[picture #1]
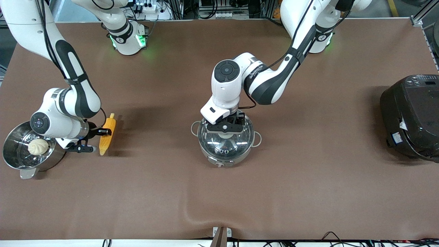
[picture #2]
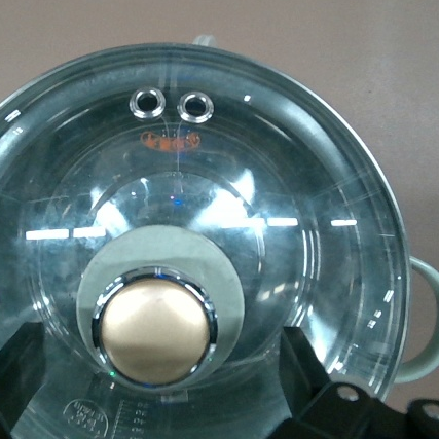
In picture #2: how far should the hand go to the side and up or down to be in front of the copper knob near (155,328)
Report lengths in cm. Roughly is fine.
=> Left 0cm, up 2cm
